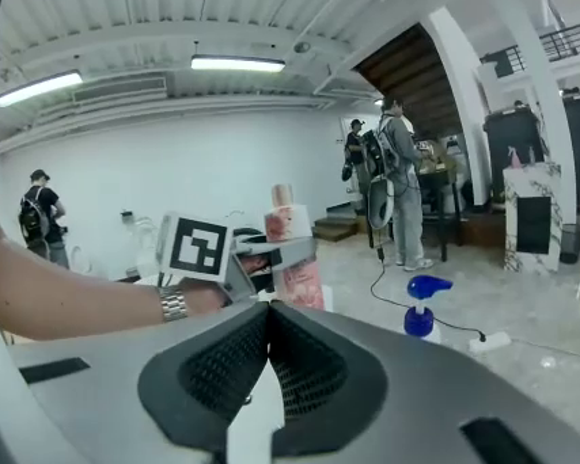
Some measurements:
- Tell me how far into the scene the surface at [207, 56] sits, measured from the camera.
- 5.1 feet.
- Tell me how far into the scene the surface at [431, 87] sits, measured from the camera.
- 8.0 feet.
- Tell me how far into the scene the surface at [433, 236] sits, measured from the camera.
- 7.8 feet.
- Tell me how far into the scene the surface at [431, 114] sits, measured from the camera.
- 9.7 feet.
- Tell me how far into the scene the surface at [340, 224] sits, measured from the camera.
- 11.8 feet.
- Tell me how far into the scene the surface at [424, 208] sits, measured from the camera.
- 7.8 feet.
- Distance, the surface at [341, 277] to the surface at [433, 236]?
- 4.4 feet.
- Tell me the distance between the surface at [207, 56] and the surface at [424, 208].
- 10.3 feet.
